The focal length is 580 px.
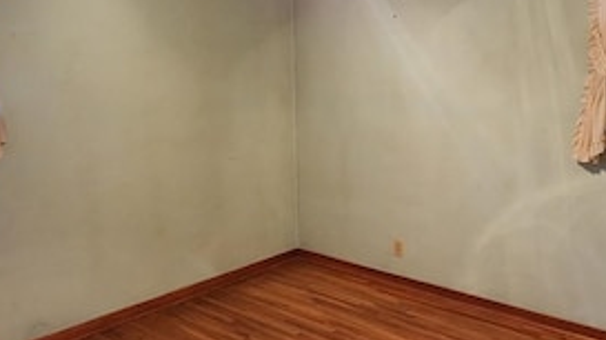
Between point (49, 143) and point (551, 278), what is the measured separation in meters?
2.77

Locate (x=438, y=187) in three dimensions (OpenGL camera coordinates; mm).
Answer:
(869, -114, -3567)

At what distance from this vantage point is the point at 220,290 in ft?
12.8

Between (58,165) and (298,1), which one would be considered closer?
(58,165)

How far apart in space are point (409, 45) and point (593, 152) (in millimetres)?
1310

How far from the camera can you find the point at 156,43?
349cm

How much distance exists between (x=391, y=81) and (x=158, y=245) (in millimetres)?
1768

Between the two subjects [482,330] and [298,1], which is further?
[298,1]

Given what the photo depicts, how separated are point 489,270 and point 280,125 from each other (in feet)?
5.84

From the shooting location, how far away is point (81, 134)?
3244 millimetres

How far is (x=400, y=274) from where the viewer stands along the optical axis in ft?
12.7

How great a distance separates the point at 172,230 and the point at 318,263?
1145 mm

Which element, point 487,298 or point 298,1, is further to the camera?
point 298,1

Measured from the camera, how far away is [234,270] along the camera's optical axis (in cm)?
406

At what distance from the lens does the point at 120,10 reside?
3.32 metres

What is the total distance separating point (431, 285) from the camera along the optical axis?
12.1 ft

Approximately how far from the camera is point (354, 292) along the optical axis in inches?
149

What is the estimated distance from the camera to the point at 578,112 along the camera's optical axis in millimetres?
2884

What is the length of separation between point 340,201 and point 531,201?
1418 mm

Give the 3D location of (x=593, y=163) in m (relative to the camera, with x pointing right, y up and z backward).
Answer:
(1.52, 0.03, -2.86)

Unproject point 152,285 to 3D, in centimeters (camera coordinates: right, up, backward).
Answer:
(-88, -70, -362)
